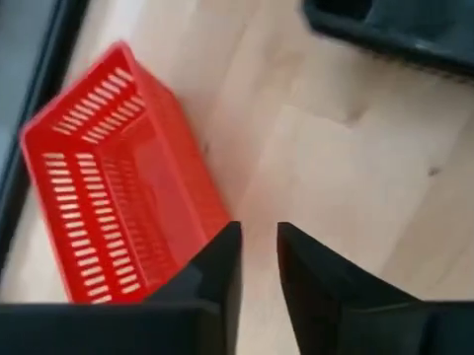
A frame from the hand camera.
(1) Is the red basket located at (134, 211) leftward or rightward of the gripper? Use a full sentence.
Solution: Measured against the claw, the red basket located at (134, 211) lies left.
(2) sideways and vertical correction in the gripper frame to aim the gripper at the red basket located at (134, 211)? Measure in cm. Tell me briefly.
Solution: Go 8.6 cm to the left and 5.1 cm down.
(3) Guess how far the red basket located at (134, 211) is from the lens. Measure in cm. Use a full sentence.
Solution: The red basket located at (134, 211) is at a depth of 24.5 cm.
